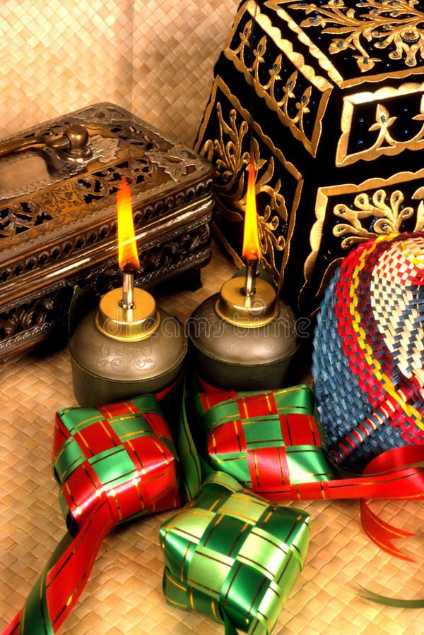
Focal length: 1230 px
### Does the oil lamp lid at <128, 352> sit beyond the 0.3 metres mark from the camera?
yes

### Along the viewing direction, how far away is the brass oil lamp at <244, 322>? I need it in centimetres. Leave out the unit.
83.9

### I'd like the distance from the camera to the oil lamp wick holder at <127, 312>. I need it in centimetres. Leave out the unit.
82.1

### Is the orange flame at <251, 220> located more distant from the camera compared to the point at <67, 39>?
no

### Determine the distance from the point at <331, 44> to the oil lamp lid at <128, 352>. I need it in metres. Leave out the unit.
0.267

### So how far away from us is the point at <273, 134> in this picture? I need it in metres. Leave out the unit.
0.909

